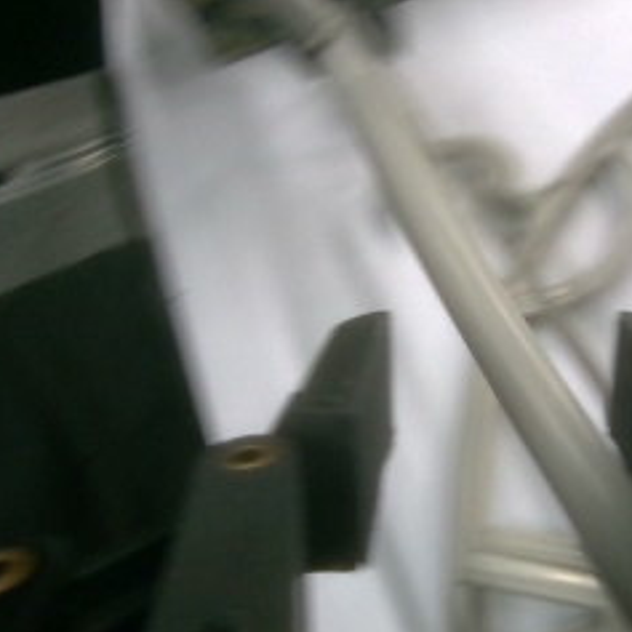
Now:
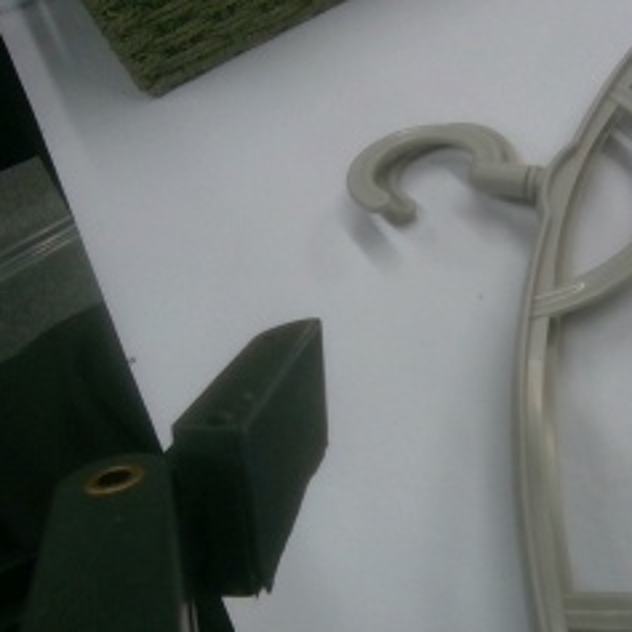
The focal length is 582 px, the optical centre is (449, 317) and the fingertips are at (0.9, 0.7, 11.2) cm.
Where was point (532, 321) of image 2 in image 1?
[504, 318]
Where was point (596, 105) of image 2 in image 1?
[592, 146]
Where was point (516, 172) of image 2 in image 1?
[514, 194]
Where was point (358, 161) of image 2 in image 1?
[385, 166]
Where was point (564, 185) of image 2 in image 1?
[553, 209]
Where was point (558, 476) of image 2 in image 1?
[497, 447]
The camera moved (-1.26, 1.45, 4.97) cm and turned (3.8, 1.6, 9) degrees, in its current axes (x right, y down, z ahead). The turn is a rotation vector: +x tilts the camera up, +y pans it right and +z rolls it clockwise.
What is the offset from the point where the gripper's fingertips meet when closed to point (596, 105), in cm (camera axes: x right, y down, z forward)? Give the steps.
Same point in image 1: (592, 146)
Lens distortion: small
Without the rotation = (592, 146) rotated by (-3.8, -1.6, -9) degrees = (548, 170)
Parallax in y = 170 - 105 = 65 px
Pixels from centre = 170 - 317 = -147 px
Depth = (focal length * move down - pixels from centre * move ahead) / parallax = (582 * 1.45 - (-147) * 4.97) / 65 = (843.9 - (-730.59)) / 65 = 1574.49 / 65 = 24.2 cm
Right of the camera = (x - centre x) * depth / focal length = (596 - 449) * 24.2 / 582 = 6.1 cm
Down from the camera = (y - centre y) * depth / focal length = (105 - 317) * 24.2 / 582 = -8.8 cm
Offset = (right, down, depth) - fingertips = (6.1, -8.8, 24.2) - (0.9, 0.7, 11.2) = (5.2, -9.5, 13.0) cm
Between the fingers? no
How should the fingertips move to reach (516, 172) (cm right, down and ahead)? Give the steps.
Same point in image 1: (514, 194)
Lens distortion: small
Without the rotation = (514, 194) rotated by (-3.8, -1.6, -9) degrees = (480, 227)
Parallax in y = 227 - 172 = 55 px
Pixels from centre = 227 - 317 = -90 px
Depth = (focal length * move down - pixels from centre * move ahead) / parallax = (582 * 1.45 - (-90) * 4.97) / 55 = (843.9 - (-447.3)) / 55 = 1291.2 / 55 = 23.5 cm
Right of the camera = (x - centre x) * depth / focal length = (516 - 449) * 23.5 / 582 = 2.7 cm
Down from the camera = (y - centre y) * depth / focal length = (172 - 317) * 23.5 / 582 = -5.9 cm
Offset = (right, down, depth) - fingertips = (2.7, -5.9, 23.5) - (0.9, 0.7, 11.2) = (1.8, -6.6, 12.3) cm
Between the fingers? no
